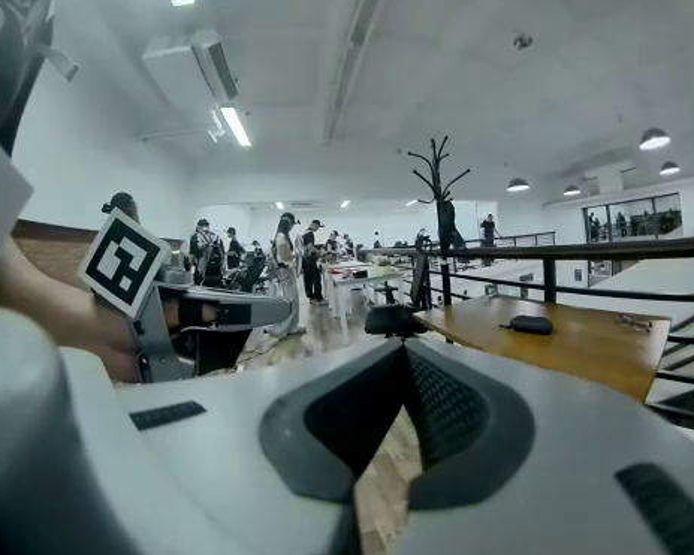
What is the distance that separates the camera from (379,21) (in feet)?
4.927

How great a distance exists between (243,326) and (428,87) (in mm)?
3989

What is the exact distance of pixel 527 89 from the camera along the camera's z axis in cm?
202.2

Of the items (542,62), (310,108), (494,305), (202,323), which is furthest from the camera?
(310,108)

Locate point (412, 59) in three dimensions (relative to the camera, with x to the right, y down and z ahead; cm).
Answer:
(71.9, -290.2, 205.7)

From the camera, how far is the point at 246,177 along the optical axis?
14.368 ft

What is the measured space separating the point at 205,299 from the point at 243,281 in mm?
4266

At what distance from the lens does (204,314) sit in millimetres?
201

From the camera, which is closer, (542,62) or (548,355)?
(548,355)

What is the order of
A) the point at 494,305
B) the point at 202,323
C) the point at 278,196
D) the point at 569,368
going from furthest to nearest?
the point at 278,196 → the point at 494,305 → the point at 569,368 → the point at 202,323

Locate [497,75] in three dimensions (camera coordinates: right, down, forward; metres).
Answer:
(2.099, -2.948, 1.977)

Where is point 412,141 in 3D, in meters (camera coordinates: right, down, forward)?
(1.328, -2.955, 4.179)

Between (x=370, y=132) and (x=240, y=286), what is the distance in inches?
154.83

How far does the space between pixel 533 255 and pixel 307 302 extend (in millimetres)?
4376

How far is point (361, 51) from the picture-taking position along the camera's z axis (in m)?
1.862

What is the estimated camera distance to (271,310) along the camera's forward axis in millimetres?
240

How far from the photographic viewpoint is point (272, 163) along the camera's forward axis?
4331mm

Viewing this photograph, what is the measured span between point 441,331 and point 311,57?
332.1 cm

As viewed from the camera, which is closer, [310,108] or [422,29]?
[422,29]

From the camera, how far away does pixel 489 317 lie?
90.7 cm

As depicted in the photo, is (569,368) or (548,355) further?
(548,355)

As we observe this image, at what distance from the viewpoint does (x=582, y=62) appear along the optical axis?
3.455ft

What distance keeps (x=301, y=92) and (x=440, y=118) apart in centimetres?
263.9
